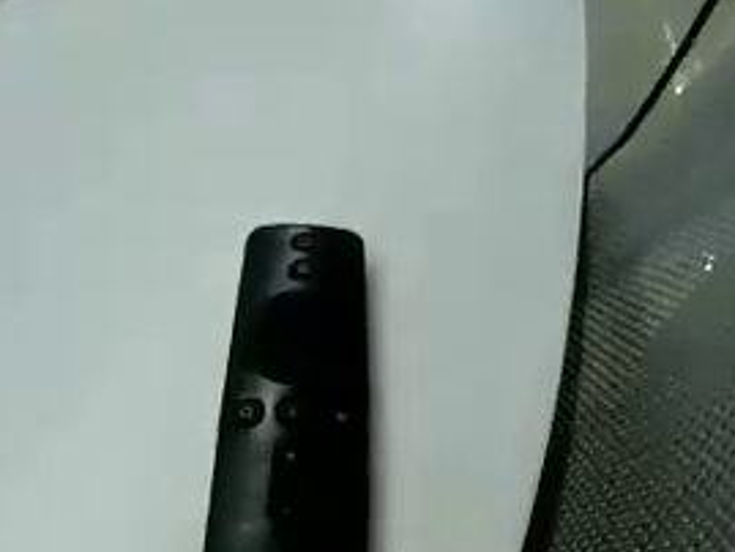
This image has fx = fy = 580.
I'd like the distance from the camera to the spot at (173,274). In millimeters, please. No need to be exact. Looks like 180 mm.
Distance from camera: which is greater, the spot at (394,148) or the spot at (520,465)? The spot at (394,148) is the more distant one.
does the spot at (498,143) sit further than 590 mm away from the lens No.
